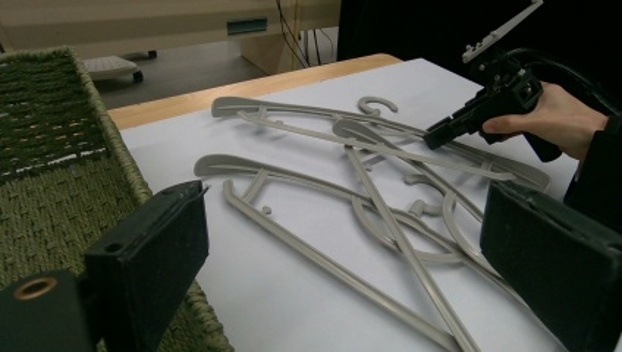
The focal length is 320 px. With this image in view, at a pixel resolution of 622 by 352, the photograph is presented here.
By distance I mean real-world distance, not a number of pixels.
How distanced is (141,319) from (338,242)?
0.797 ft

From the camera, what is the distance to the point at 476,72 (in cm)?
34.8

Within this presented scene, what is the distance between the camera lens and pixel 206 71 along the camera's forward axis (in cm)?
188.2

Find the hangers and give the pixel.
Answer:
(382,191)

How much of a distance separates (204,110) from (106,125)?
0.256m

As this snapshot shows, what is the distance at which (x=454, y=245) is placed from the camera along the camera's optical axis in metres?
0.295

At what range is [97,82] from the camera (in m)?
1.648

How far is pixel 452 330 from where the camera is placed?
22.7 cm

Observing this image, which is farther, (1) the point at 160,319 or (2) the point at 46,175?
(2) the point at 46,175

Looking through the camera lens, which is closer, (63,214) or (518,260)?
(518,260)

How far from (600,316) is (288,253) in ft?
0.779

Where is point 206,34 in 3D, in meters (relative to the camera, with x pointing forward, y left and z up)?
(1.404, 0.468, 0.628)

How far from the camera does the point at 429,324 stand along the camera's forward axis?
0.235 metres

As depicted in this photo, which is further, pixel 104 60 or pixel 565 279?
pixel 104 60

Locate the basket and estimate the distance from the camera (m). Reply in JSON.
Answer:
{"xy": [50, 138], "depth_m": 0.312}

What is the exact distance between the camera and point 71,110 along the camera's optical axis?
309 mm

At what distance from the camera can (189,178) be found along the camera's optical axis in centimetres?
34.1

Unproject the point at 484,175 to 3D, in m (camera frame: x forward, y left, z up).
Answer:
(0.388, -0.212, 0.001)

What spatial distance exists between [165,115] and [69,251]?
25.2cm
